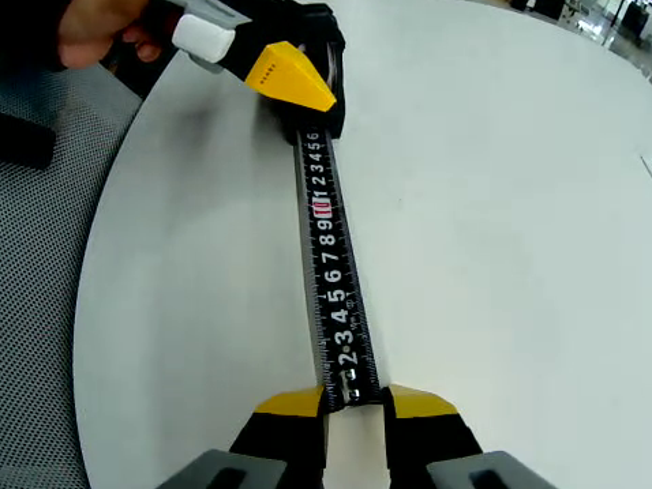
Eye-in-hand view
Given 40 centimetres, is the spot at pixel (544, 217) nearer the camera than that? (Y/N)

Y

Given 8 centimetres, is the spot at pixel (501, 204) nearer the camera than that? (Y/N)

N

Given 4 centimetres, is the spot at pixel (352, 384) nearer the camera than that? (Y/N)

N

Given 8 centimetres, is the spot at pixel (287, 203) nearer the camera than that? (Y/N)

N

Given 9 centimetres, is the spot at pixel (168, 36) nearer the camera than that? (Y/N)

N

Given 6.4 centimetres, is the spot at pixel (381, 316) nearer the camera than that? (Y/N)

N

